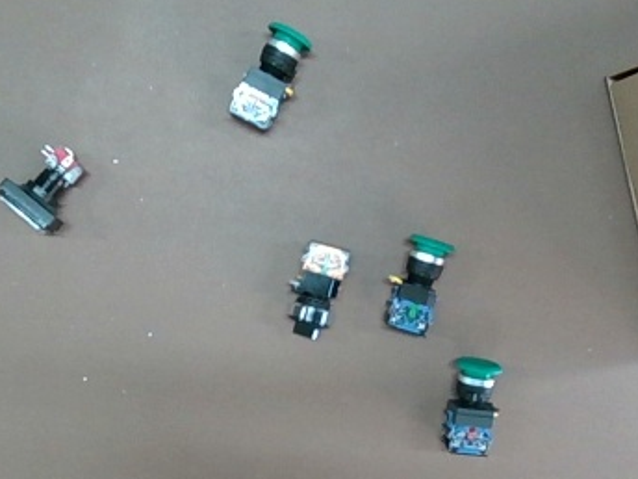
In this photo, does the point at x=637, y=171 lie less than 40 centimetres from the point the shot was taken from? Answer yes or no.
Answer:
no
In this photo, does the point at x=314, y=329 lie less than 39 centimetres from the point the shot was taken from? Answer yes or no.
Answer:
no
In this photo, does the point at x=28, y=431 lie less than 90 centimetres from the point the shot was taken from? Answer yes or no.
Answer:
yes
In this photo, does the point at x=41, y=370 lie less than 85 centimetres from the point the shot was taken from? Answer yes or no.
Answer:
yes
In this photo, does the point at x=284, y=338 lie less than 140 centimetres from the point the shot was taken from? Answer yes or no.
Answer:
yes
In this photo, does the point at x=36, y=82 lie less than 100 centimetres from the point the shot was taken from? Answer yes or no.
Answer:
yes
